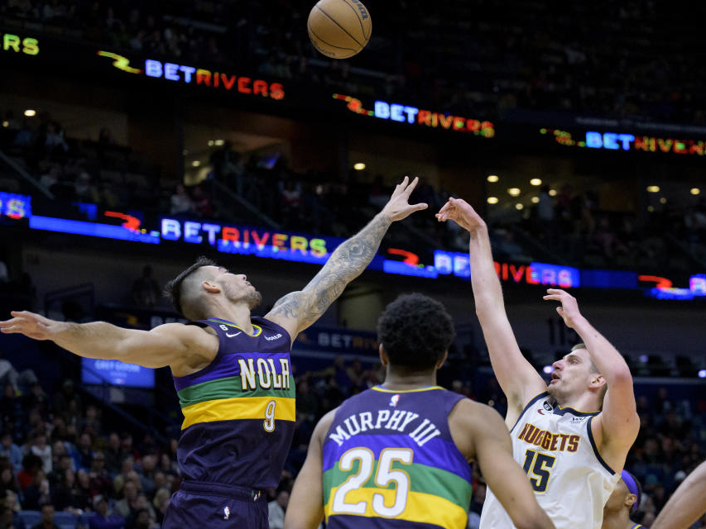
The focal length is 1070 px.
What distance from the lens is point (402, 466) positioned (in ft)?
12.4

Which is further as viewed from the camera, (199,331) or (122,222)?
(122,222)

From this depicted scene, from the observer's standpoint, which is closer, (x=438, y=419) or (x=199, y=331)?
(x=438, y=419)

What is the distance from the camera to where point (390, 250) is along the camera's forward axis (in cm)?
2481

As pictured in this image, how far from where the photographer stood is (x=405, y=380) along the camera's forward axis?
12.9 ft

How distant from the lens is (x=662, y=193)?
111ft

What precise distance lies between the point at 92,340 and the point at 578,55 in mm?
30271

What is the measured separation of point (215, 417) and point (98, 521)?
27.0ft

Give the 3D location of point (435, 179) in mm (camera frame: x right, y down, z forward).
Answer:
(2459, -2521, 31802)

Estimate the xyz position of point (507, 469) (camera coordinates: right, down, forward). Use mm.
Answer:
(532, 704, 3681)

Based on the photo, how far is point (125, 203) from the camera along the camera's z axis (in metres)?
21.4

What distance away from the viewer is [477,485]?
17654mm

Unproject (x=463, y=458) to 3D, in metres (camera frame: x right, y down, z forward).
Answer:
(0.39, 0.69, 3.81)

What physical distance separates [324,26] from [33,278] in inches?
558

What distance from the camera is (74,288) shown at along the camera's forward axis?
21831 mm

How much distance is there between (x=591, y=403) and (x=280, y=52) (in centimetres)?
2198

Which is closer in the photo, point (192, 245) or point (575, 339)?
point (192, 245)

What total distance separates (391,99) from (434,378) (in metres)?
24.0

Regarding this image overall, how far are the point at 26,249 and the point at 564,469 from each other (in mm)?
19107

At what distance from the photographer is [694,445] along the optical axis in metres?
22.1

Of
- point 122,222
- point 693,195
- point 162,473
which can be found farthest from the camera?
point 693,195

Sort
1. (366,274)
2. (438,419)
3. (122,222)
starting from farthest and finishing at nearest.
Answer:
1. (366,274)
2. (122,222)
3. (438,419)

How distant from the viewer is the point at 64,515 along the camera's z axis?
41.9ft
